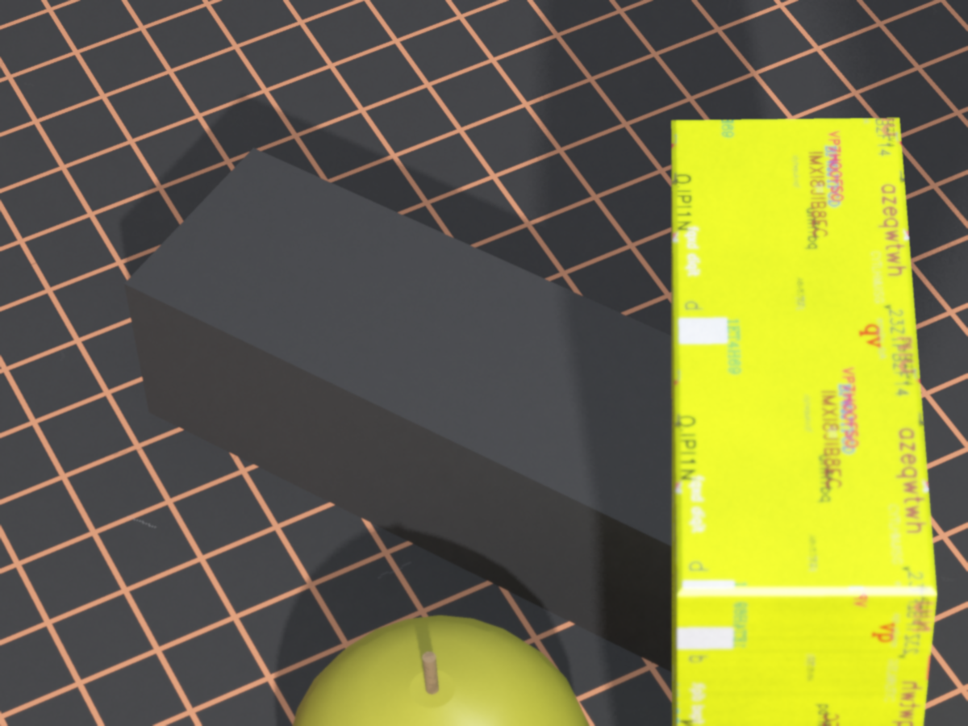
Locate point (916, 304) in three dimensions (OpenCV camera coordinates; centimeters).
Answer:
(9.9, -1.3, 72.7)

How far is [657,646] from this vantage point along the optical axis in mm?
660

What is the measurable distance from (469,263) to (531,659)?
10.8 cm

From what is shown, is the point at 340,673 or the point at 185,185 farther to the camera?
the point at 185,185

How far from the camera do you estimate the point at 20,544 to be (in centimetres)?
69.4

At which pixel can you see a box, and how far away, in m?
(796, 429), 0.491 m

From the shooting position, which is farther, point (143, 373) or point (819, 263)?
point (143, 373)

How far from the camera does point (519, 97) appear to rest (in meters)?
0.777

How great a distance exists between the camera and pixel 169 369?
0.698 metres

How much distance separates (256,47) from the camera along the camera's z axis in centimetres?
79.2

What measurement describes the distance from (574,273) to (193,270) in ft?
0.324

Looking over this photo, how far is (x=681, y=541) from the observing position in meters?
0.478

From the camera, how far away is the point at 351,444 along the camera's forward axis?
0.675 meters

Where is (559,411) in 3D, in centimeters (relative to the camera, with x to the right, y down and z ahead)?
(1.5, 1.0, 65.5)

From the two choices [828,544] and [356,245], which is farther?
[356,245]

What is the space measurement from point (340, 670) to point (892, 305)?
15.2 cm

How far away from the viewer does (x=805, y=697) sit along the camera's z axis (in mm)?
491
